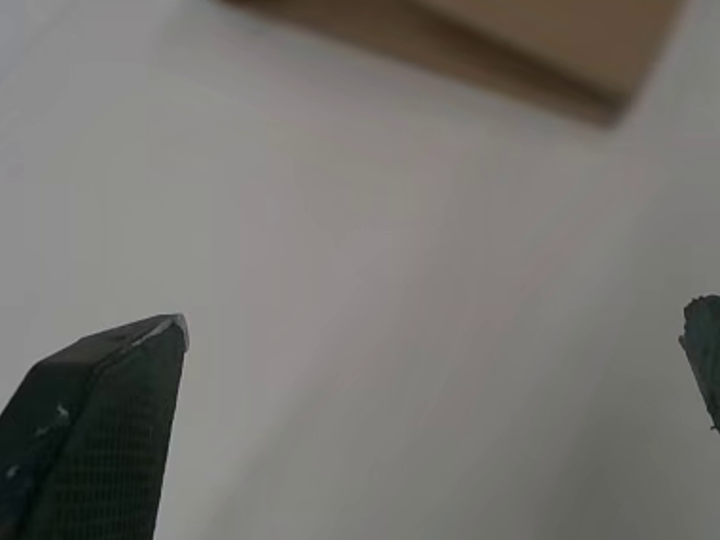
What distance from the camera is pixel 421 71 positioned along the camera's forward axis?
0.729ft

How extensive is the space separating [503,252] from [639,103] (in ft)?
0.182

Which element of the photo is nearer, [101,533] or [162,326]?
[101,533]

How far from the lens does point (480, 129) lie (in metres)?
0.206

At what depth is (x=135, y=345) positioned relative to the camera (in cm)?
8.4

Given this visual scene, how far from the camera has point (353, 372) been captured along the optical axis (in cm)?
18.7

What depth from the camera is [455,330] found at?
0.600 ft

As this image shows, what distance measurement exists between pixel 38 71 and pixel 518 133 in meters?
0.189

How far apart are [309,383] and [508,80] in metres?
0.101

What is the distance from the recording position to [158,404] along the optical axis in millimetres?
91

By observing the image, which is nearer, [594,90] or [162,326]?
[162,326]

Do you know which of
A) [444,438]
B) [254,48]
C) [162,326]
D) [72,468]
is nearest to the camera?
[72,468]

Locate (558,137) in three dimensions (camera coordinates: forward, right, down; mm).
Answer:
(197, 53, -35)

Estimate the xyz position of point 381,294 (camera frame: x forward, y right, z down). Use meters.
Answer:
(0.195, 0.006, 0.006)

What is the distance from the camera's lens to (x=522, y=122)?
0.202 m

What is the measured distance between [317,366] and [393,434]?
28 millimetres

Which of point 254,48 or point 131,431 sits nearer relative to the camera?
point 131,431

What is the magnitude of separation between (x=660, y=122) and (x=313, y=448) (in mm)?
120

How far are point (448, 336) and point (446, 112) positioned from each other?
6.8 cm

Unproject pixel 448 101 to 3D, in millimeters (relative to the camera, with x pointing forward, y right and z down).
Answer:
(213, 25, -48)

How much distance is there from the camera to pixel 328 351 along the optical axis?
19.2 centimetres

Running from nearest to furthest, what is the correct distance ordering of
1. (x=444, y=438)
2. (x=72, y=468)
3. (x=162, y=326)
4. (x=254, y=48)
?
(x=72, y=468) < (x=162, y=326) < (x=444, y=438) < (x=254, y=48)

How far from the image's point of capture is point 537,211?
0.625ft
